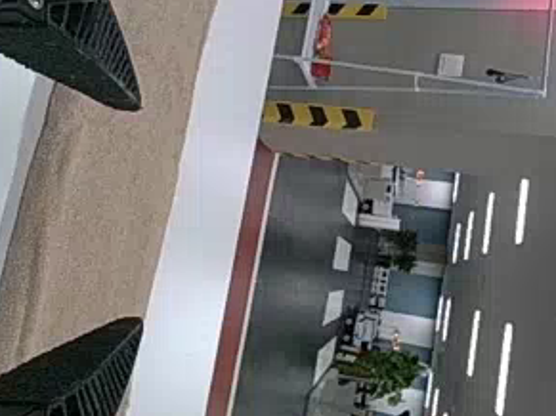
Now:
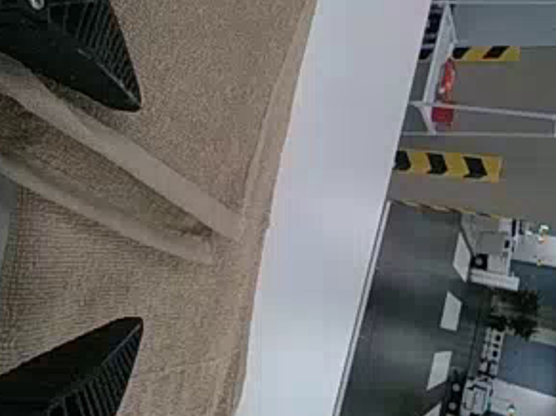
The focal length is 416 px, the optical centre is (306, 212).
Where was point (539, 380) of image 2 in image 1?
[418, 306]
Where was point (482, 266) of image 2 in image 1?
[368, 210]
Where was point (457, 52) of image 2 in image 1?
[333, 8]
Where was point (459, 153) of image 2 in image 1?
[337, 106]
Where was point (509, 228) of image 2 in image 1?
[390, 174]
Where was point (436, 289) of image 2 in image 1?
[327, 234]
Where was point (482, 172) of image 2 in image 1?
[358, 123]
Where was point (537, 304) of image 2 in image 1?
[416, 241]
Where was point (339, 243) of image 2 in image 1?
[215, 186]
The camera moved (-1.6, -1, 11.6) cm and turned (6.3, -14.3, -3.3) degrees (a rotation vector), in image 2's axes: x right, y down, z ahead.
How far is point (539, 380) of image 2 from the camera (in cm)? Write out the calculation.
Same point in image 1: (418, 306)
Lens distortion: small
With the camera's turn undone = (418, 306) rotated by (-6.3, 14.3, 3.3) degrees = (538, 380)
Shift in x = 538 - 539 = -1 px, too small to triangulate
Depth by eye ≈ 1150.5 cm
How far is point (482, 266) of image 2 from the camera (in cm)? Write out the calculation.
Same point in image 1: (368, 210)
Lens distortion: small
With the camera's turn undone = (368, 210) rotated by (-6.3, 14.3, 3.3) degrees = (480, 265)
Shift in x = 480 - 482 = -2 px, too small to triangulate
Depth by eye ≈ 842.1 cm
